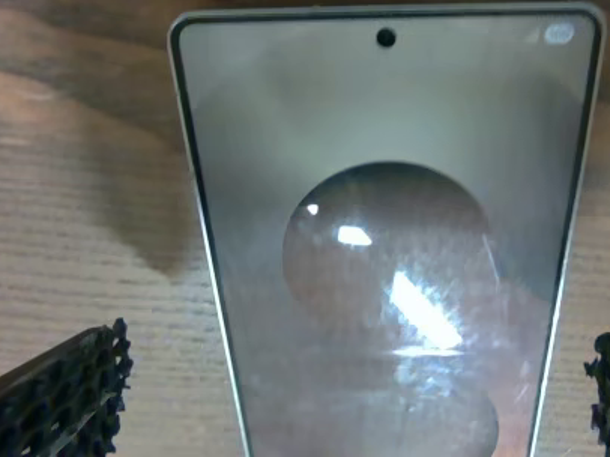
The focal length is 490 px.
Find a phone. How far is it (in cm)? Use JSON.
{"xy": [386, 121], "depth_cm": 10.2}
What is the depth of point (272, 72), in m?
0.096
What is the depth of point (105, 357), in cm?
8.8
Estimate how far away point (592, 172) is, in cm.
11.0
